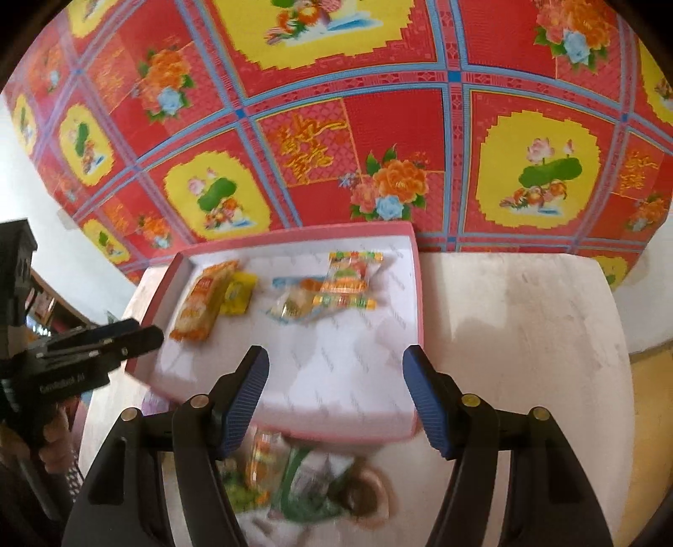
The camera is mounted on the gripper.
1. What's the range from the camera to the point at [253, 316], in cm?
23.3 centimeters
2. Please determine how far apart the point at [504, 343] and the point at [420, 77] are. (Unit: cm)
19.2 centimeters
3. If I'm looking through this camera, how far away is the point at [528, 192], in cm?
15.7 centimeters
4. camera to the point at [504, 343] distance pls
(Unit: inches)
6.3 inches
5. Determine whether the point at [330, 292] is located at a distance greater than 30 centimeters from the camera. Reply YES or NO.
NO
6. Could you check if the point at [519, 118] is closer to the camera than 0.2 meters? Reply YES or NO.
YES
